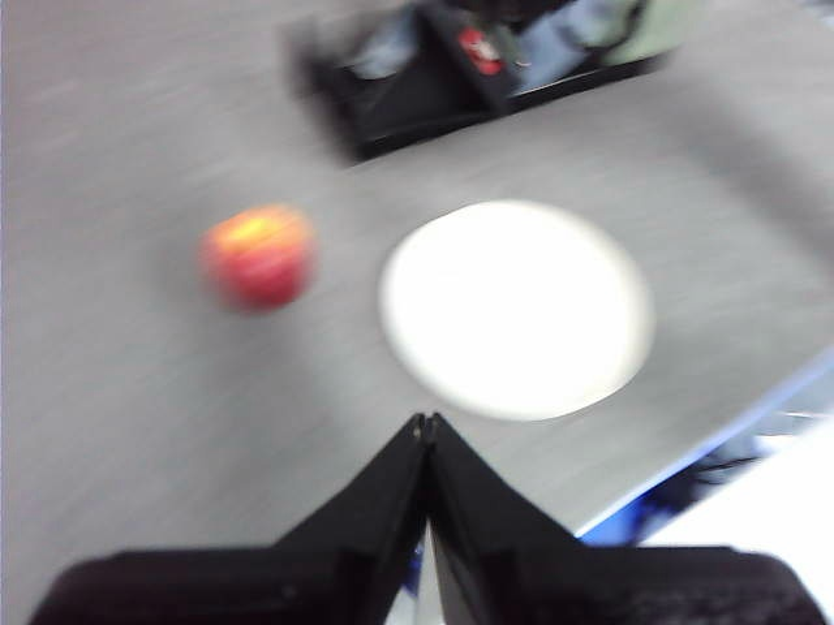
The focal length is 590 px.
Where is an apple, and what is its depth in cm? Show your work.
Location: (258, 254)
Endpoints: (257, 208), (257, 309)
Size in the image = 309 - 208 = 101 px
Real size ~ 7.6 cm
Distance from the camera = focal length * real size / size in the image = 590 * 7.6 / 101 = 44.4 cm
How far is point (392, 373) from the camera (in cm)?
45.9
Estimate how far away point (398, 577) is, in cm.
9.0
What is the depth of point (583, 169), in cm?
59.8
